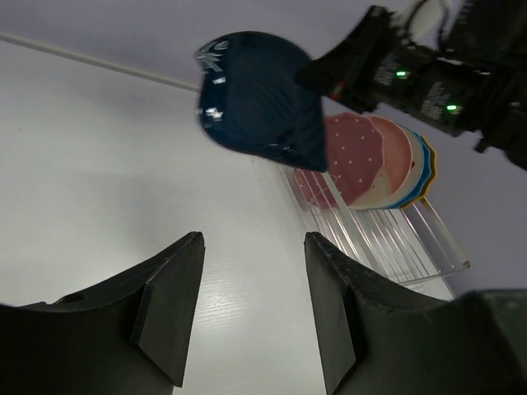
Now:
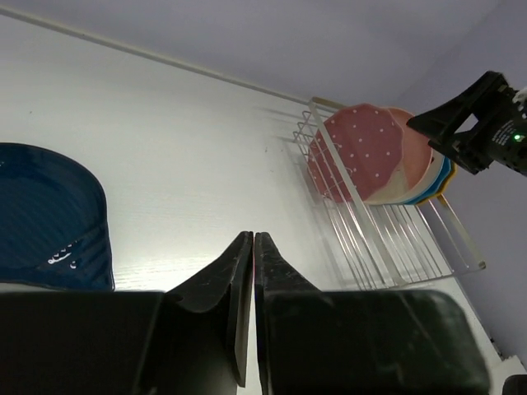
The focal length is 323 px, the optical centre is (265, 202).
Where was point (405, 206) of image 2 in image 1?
[390, 211]
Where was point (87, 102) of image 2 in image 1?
[76, 119]
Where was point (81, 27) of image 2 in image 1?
[67, 47]
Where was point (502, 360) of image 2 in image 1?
hidden
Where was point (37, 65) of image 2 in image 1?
[25, 84]
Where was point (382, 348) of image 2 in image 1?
on the gripper
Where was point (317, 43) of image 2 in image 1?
hidden
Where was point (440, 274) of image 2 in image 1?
[427, 274]
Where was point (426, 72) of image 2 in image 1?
hidden
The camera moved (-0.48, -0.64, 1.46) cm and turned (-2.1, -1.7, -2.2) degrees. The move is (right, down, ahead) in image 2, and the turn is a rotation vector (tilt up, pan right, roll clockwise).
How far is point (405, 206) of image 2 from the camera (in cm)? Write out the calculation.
Match in image 1: (390, 211)
Lens distortion: small
Without the rotation = (390, 211) rotated by (2.1, 1.7, 2.2) degrees = (401, 204)
Parallax in x = 401 - 405 = -4 px, too small to triangulate
Depth by eye: about 84.0 cm
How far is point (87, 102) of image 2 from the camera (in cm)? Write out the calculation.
Match in image 1: (76, 119)
Lens distortion: small
Without the rotation = (76, 119) rotated by (2.1, 1.7, 2.2) degrees = (90, 101)
Parallax in x = 90 - 87 = 3 px, too small to triangulate
Depth by eye: about 48.1 cm
